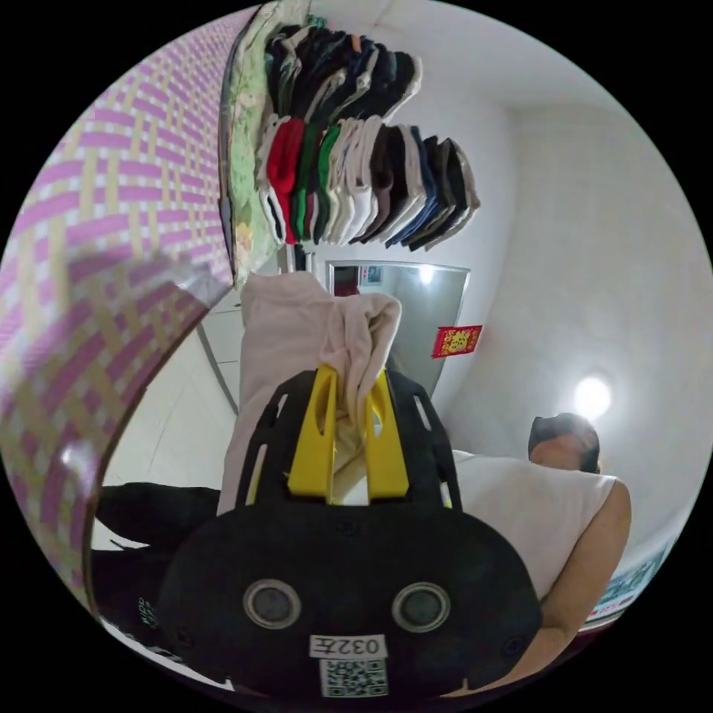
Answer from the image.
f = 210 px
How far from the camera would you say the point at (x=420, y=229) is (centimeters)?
50.0cm
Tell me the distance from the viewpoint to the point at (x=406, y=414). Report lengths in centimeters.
8.8cm
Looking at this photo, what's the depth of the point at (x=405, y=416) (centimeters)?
8.7cm
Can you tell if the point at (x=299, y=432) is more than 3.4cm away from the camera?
yes
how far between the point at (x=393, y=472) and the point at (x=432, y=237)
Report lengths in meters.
0.656m
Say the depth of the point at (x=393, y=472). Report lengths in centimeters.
6.6cm
